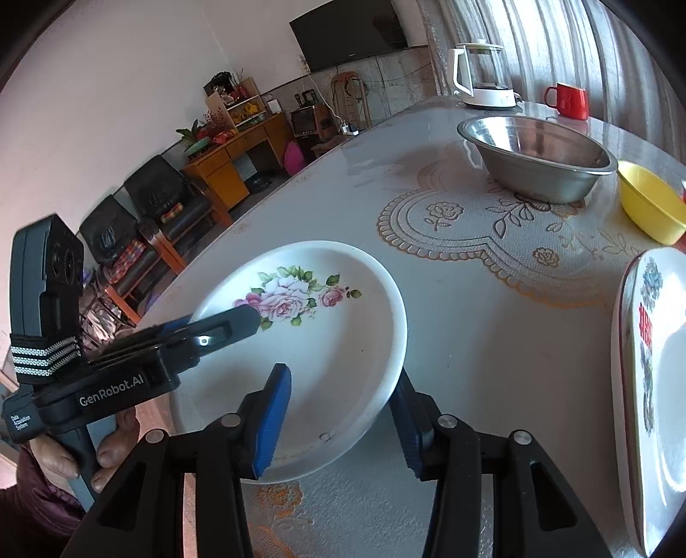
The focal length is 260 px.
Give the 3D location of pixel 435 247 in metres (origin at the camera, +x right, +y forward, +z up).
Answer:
(0.070, 0.176, 0.038)

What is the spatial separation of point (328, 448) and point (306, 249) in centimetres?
12.1

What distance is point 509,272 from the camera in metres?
0.142

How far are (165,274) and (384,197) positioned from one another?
2.562 m

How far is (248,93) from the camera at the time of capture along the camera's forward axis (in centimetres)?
219.0

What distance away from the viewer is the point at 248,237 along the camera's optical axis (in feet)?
0.913

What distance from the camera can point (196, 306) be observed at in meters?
0.229

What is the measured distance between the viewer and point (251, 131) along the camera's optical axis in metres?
2.137

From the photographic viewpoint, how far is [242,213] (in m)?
2.352

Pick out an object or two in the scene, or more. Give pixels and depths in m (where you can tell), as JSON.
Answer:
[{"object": "yellow plastic bowl", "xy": [652, 206]}, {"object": "lace-patterned glass-topped table", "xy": [493, 301]}, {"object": "steel basin", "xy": [536, 159], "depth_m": 0.129}]

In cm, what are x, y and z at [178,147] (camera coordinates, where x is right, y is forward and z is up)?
(-161.8, 199.0, 155.1)

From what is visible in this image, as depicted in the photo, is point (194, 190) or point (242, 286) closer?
point (242, 286)

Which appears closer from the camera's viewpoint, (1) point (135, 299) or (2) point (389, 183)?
(2) point (389, 183)

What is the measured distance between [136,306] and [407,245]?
267.2 cm

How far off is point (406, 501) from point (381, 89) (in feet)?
7.507

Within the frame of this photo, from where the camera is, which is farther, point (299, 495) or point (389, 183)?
point (389, 183)

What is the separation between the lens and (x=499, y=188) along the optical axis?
19.9 cm

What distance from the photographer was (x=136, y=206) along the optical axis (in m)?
1.826
